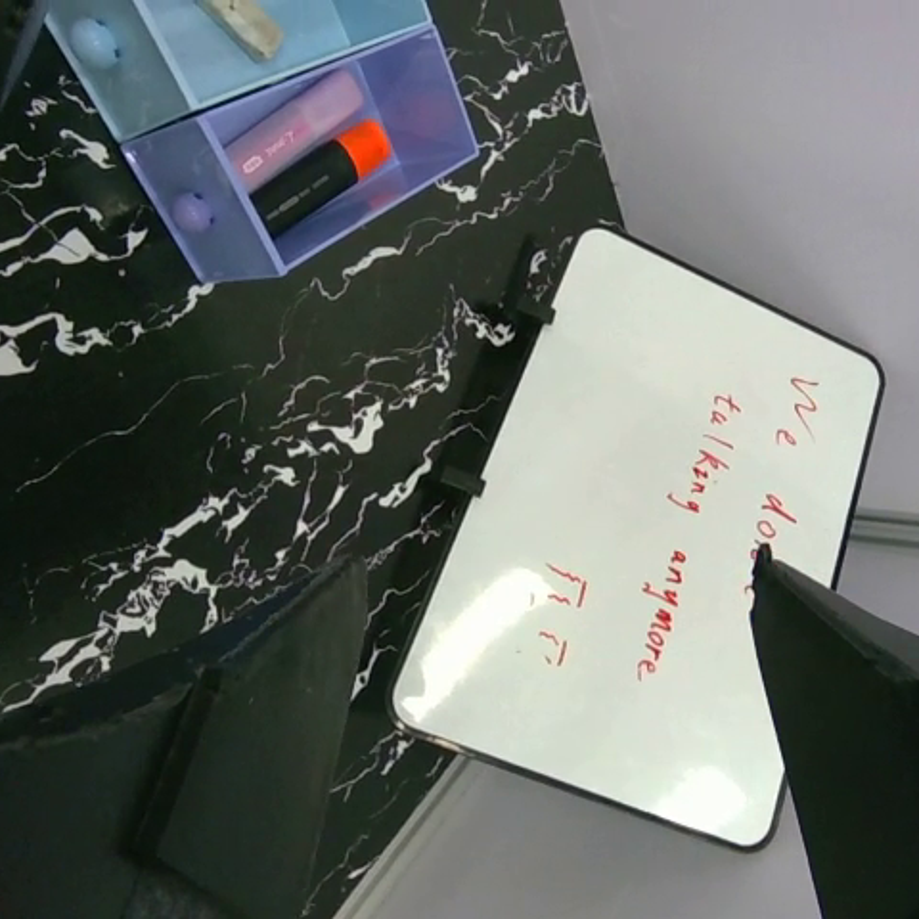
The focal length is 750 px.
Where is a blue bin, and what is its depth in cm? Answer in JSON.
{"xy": [404, 75], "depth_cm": 44.6}
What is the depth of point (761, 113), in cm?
58.1
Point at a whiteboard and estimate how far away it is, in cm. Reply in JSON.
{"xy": [684, 425], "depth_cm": 59.4}
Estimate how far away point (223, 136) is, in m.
0.40
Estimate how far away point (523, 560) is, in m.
0.54
